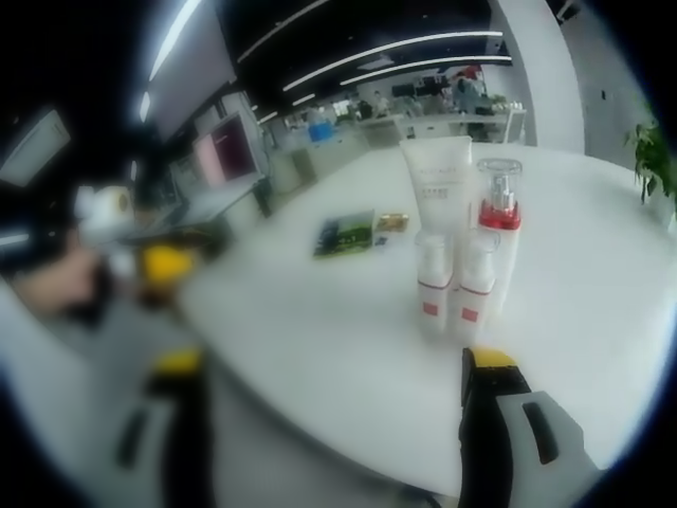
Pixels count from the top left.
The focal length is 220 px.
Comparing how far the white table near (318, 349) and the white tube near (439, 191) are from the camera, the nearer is the white tube.
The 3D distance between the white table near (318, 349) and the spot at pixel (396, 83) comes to 5.443 meters.
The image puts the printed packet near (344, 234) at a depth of 0.454 meters.
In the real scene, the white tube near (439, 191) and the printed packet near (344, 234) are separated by 0.294 meters, point to point.
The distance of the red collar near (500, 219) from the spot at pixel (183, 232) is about 0.362 meters.
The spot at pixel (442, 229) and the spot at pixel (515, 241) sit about 0.069 meters from each other.
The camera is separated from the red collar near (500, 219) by 0.136 meters.
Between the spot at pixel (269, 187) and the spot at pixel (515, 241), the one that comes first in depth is the spot at pixel (515, 241).
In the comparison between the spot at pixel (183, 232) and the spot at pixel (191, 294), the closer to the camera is the spot at pixel (183, 232).
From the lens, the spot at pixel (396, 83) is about 3.772 meters away.
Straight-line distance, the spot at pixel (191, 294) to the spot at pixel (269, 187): 3.917 meters.
